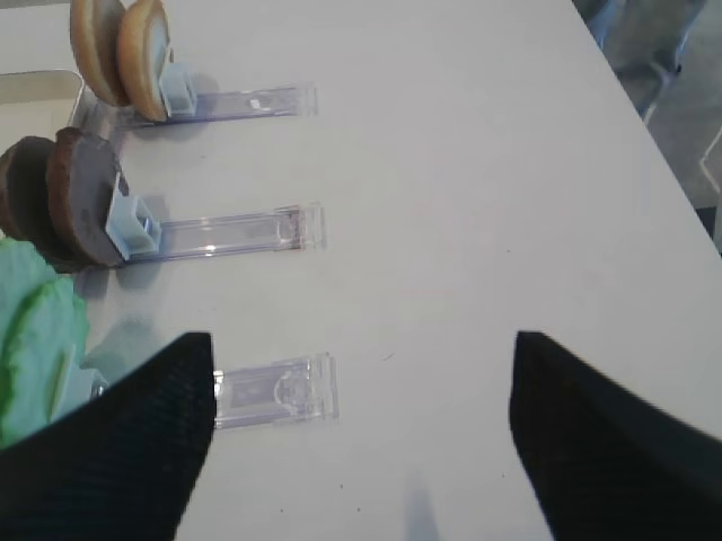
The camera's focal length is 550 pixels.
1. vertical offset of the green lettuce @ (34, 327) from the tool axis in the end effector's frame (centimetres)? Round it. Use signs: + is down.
5
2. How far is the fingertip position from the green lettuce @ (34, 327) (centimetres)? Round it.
19
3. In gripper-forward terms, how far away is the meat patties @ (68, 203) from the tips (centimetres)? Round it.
18
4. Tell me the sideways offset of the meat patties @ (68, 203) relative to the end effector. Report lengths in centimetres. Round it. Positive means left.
16
